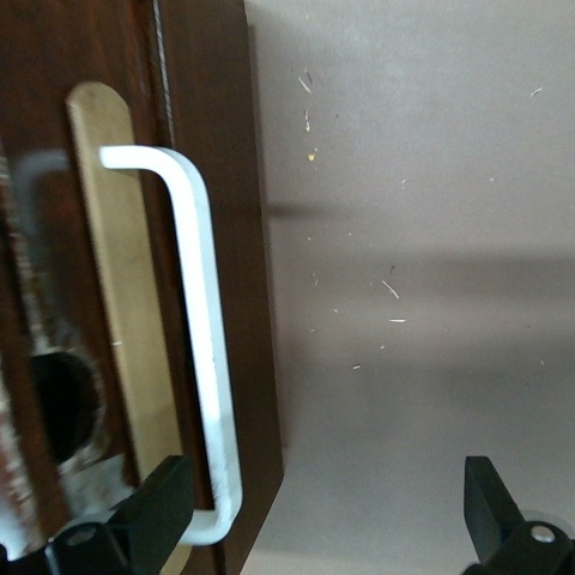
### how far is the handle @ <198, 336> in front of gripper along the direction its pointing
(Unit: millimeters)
17 mm

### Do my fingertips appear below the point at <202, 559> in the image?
no

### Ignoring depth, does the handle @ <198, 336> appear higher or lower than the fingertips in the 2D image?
higher

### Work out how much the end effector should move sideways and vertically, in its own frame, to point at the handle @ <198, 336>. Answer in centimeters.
5.0 cm left, 4.4 cm up

